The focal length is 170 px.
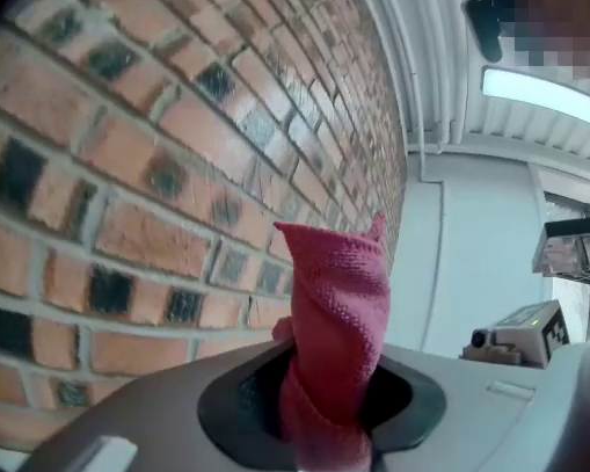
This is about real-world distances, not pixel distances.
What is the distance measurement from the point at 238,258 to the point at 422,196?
1694mm

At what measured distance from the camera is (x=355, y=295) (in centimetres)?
6.5

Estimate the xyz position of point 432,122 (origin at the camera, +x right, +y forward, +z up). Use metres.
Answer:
(1.311, 1.289, 1.173)

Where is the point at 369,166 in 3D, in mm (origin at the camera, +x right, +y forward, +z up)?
(261, 584, 257)

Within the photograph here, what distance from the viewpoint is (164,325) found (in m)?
0.156

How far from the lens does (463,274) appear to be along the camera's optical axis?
3.093 feet

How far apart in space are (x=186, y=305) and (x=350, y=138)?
0.519 metres

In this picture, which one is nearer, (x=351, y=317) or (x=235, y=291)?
(x=351, y=317)

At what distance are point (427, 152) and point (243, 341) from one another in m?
1.971

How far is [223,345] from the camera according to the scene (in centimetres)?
21.4

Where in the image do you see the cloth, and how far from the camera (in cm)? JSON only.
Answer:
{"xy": [336, 309], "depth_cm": 6.1}

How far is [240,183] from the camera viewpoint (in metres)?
0.219

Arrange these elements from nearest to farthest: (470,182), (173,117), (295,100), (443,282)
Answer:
(173,117), (295,100), (443,282), (470,182)

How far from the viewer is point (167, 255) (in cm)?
16.0

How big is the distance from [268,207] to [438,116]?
6.309 feet

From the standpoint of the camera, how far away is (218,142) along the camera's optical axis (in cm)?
18.7

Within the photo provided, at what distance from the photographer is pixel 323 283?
6.7 cm

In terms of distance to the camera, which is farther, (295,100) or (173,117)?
(295,100)
